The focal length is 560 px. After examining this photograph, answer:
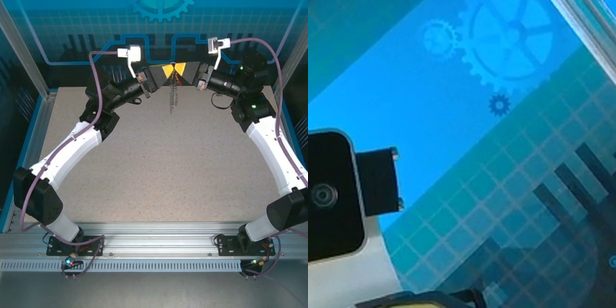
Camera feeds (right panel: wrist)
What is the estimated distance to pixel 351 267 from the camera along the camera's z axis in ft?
0.588

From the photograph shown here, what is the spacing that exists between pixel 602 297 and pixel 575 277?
0.056 meters

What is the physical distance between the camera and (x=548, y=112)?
2.641 feet

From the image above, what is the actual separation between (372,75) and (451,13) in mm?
137

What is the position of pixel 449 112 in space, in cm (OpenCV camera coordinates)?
(-1.6, -5.6, 77.3)

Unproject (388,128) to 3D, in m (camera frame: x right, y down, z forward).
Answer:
(-0.100, -0.034, 0.753)

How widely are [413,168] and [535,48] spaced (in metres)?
0.242

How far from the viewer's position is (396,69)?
755mm

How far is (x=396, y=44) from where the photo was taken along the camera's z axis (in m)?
0.755

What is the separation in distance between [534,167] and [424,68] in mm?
208

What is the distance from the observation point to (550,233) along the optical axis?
2.652 ft

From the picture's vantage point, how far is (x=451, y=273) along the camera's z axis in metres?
0.775

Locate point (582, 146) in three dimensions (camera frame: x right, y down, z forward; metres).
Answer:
(0.177, -0.010, 0.818)

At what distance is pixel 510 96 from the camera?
2.600ft

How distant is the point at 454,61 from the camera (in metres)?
0.773

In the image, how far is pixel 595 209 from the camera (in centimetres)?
82.4

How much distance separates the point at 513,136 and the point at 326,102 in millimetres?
260
